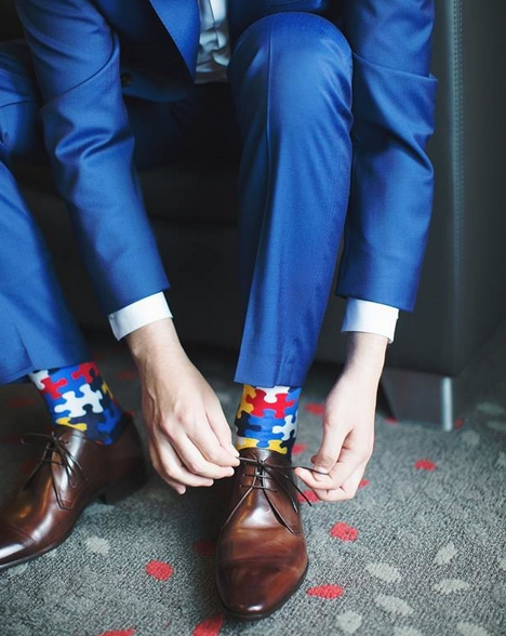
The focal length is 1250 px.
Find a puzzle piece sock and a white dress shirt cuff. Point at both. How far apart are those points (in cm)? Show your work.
Puzzle piece sock: at (81, 400), depth ≈ 161.4 cm
White dress shirt cuff: at (138, 315), depth ≈ 150.1 cm
Difference across the image ≈ 13.8 cm
Depth difference = 161.4 − 150.1 = 11.3 cm
Straight-line distance = √(difference across the image² + depth difference²) = √(13.8² + 11.3²) = 17.8 cm
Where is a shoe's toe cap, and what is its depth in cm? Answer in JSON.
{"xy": [256, 587], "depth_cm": 140.0}
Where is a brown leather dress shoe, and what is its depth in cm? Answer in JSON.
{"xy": [260, 537], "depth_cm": 146.3}
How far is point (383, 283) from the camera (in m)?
1.48
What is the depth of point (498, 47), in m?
1.83
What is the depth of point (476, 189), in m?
1.81
